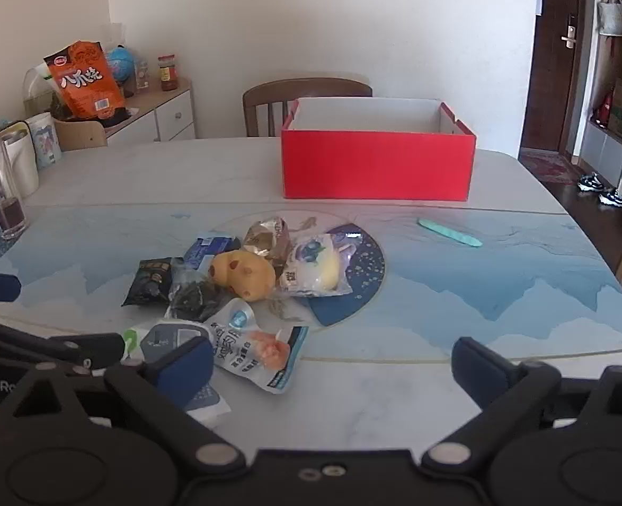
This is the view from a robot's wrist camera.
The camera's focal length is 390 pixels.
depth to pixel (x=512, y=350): 13.0 inches
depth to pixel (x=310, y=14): 47.4 inches
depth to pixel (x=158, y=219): 22.2 inches
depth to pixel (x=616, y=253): 66.5 inches
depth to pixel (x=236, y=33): 49.9 inches
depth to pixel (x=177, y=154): 31.3 inches
